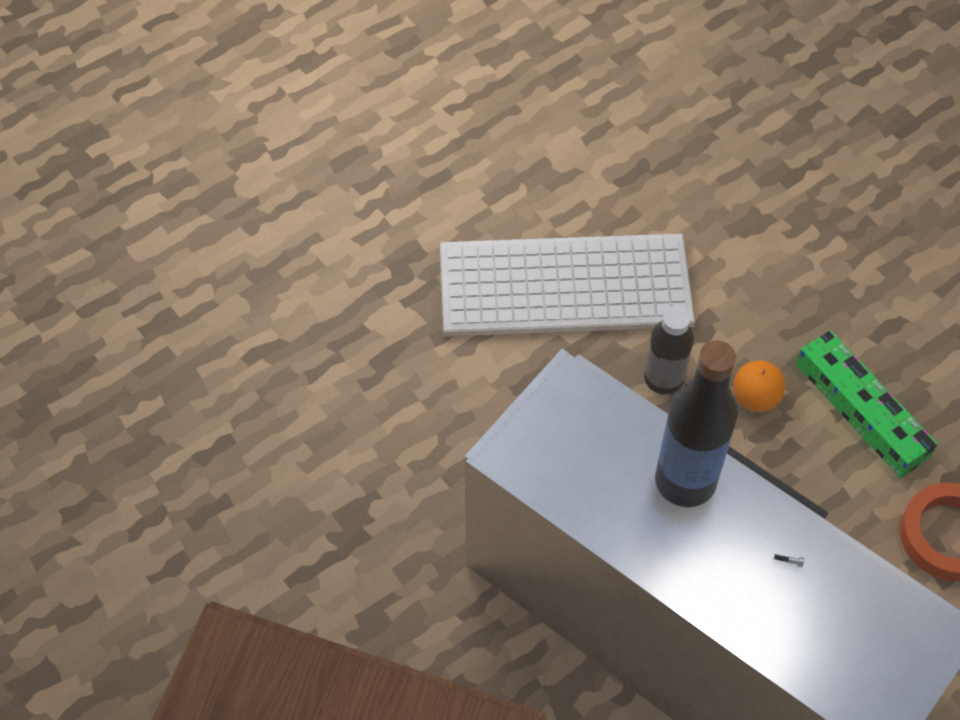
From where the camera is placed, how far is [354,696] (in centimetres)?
139.5

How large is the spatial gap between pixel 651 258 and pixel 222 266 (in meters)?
0.53

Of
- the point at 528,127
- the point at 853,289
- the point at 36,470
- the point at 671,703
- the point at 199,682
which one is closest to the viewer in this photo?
the point at 199,682

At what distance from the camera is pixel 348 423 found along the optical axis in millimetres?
1849

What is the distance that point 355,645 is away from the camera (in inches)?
67.36

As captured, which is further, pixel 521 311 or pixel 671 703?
pixel 521 311

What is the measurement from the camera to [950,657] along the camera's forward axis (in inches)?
56.67

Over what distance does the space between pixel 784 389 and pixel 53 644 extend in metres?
0.86

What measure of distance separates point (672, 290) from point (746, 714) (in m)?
0.58

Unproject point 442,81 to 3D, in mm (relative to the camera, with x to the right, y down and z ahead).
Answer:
(-50, -369, 2111)

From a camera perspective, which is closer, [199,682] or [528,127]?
[199,682]

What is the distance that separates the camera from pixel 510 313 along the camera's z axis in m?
1.91

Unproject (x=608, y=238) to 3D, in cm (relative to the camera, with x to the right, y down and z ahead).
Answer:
(15.8, -15.0, 196.6)

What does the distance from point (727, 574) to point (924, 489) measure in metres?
0.41

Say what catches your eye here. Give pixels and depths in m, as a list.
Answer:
- box [866,404]: 1.821 m

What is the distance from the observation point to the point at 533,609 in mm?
1714

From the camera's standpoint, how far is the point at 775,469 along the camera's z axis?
182.0 cm

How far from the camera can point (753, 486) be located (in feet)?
5.01
